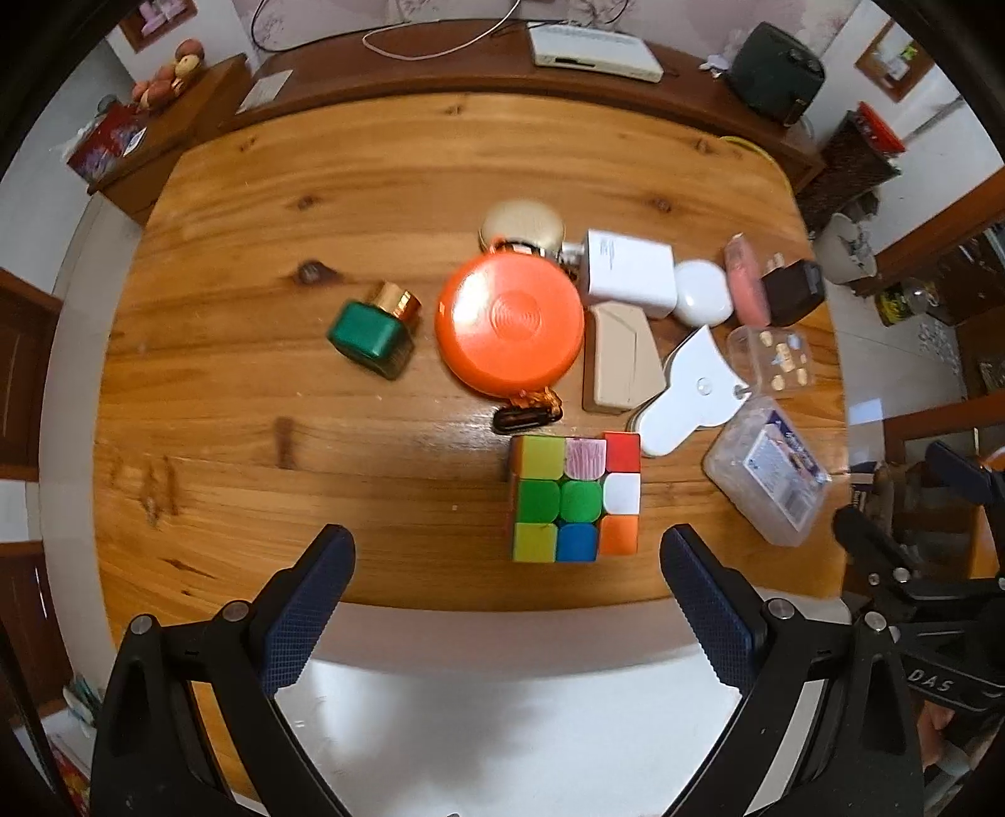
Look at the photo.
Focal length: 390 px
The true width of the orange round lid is 2.8 inches.
